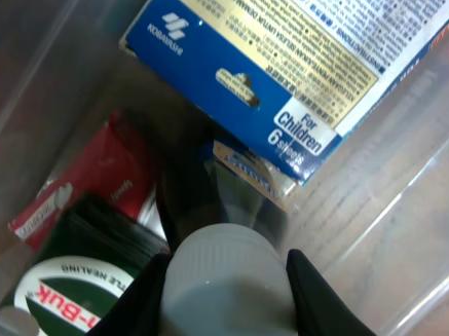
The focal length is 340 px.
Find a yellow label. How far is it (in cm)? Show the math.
Pixel: (255, 17)
Opposite edges: (252, 60), (297, 6)
Apparent size = sqrt((297 - 252)**2 + (60 - 6)**2) = 70 px
Real size ~ 2.8 cm
Depth = focal length * real size / apparent size = 340 * 2.8 / 70 = 13.6 cm
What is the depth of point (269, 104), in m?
0.142
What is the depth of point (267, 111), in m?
0.143
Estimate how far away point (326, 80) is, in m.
0.141
